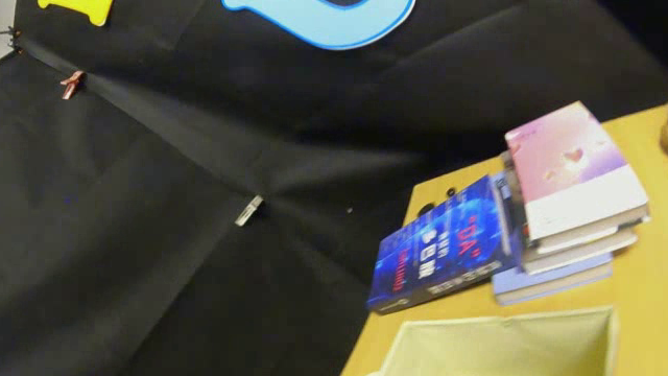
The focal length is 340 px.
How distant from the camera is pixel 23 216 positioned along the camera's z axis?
635mm

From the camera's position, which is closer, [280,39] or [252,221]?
[280,39]

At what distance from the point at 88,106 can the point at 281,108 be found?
66.5 cm

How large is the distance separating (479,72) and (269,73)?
46.1cm

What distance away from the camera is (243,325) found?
2.565 feet

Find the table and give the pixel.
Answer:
[657, 343]

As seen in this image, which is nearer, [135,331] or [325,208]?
[135,331]

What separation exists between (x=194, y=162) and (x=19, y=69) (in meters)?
0.924

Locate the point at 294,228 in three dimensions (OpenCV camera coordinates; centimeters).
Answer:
(-11.3, 13.4, 98.7)

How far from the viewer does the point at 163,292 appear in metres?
0.727

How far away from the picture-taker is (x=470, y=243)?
45.7cm

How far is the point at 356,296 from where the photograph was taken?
0.965 m

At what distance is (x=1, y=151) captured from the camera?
2.249ft

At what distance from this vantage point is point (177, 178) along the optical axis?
922mm

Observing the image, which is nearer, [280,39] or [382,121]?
[280,39]

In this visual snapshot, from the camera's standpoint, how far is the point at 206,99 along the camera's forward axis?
891mm

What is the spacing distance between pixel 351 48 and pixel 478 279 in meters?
0.528

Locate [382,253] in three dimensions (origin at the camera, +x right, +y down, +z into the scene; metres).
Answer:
(0.094, 0.136, 0.636)
